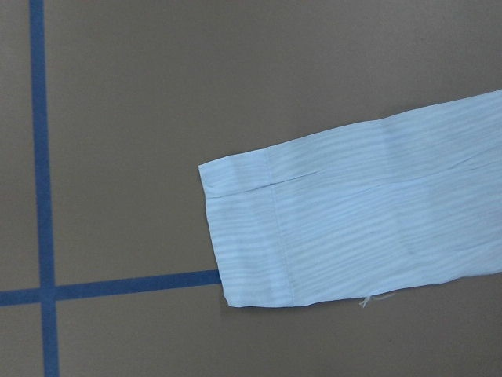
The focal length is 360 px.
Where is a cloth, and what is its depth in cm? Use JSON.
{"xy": [373, 207], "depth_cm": 26.5}
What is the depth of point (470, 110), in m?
0.277
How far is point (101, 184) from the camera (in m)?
0.254
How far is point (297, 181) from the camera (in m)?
0.264
